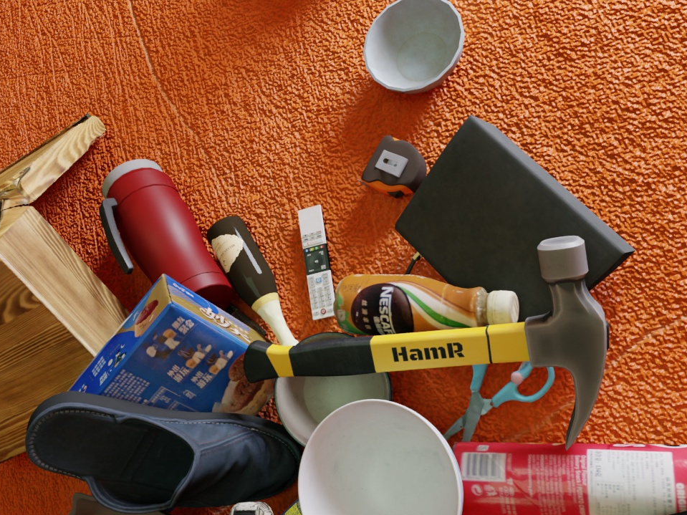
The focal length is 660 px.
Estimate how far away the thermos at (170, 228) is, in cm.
74.4
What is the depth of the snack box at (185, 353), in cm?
67.2
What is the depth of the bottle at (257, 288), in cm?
71.7
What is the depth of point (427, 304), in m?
0.577
